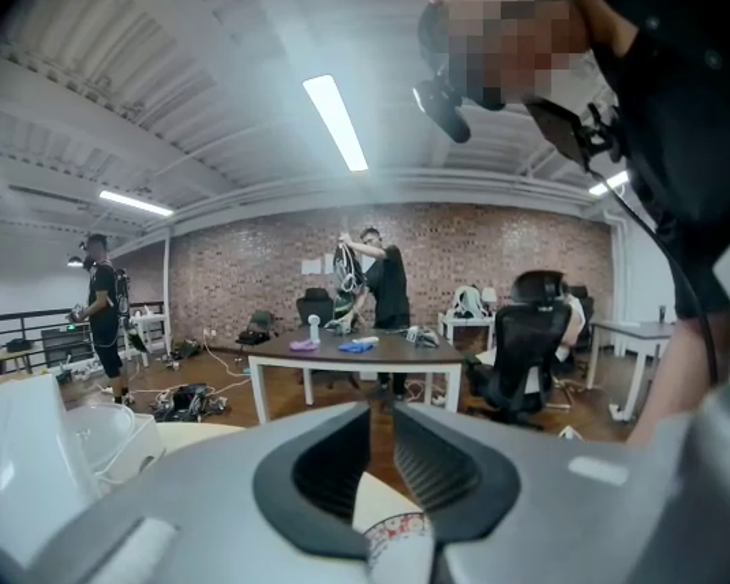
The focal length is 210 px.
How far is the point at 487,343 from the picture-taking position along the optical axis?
8.670 feet

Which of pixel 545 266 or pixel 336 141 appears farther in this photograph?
pixel 545 266

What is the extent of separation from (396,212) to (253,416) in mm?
2910

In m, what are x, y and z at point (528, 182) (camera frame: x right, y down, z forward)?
(2.132, -1.491, 2.112)

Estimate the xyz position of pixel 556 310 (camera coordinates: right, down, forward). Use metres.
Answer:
(0.982, 0.083, 0.824)

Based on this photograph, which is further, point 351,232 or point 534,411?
point 351,232

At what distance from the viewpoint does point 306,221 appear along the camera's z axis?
115.90 inches

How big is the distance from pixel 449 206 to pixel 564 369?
100.76 inches

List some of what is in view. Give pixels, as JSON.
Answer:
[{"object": "round table", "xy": [203, 437]}, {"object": "red-rimmed plate", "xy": [399, 547]}]

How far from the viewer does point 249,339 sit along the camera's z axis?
2644 mm

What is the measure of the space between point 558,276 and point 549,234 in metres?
2.680

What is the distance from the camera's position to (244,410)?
149.7 cm

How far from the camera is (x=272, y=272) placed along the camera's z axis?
9.809 feet

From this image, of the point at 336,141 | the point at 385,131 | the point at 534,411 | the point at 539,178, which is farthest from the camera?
the point at 539,178

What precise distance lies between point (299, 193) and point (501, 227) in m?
2.990

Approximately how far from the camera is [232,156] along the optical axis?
2206mm

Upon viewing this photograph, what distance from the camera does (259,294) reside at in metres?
3.009

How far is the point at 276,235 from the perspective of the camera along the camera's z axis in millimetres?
2992
